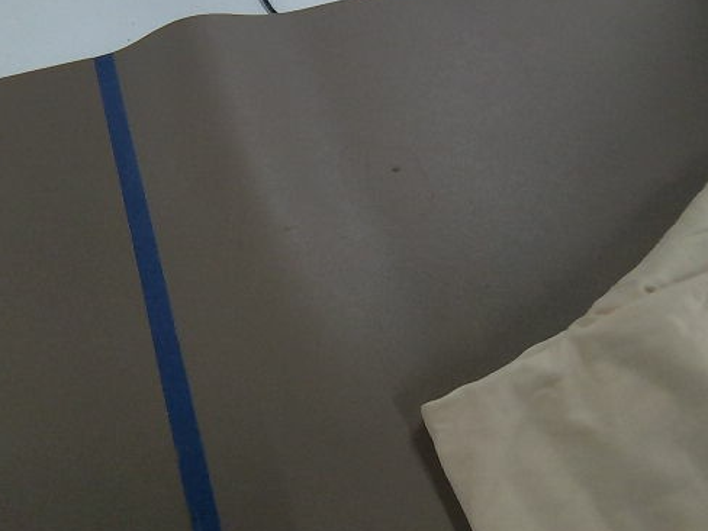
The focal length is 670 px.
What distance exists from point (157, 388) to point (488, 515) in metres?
0.134

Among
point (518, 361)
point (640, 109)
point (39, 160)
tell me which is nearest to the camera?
point (518, 361)

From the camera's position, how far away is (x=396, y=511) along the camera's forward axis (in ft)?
0.814

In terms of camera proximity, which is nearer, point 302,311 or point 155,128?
point 302,311

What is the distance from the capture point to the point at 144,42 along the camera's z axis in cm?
34.9

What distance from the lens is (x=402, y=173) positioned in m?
0.317

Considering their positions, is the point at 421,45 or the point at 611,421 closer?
the point at 611,421

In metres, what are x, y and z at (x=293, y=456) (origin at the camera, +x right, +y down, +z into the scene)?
(-0.023, 0.072, 0.256)

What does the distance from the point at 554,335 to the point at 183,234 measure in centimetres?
16.5

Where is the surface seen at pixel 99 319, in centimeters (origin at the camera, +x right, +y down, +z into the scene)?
(-10.6, 2.3, 27.9)

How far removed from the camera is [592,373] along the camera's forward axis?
27.3 centimetres

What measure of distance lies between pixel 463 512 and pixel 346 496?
43mm

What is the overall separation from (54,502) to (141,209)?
0.127m

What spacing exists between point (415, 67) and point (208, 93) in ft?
0.353

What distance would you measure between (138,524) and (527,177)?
22.1 centimetres

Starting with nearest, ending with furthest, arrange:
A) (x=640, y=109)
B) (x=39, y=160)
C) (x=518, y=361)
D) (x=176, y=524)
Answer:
(x=176, y=524) < (x=518, y=361) < (x=39, y=160) < (x=640, y=109)

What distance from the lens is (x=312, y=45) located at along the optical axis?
0.353 metres

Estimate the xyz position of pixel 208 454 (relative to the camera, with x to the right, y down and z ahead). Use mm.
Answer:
(-55, 71, 255)

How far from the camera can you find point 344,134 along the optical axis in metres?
0.327

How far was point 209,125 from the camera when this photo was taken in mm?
327

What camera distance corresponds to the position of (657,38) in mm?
362

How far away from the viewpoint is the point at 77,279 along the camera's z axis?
0.287 metres

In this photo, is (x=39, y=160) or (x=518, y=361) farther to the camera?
(x=39, y=160)
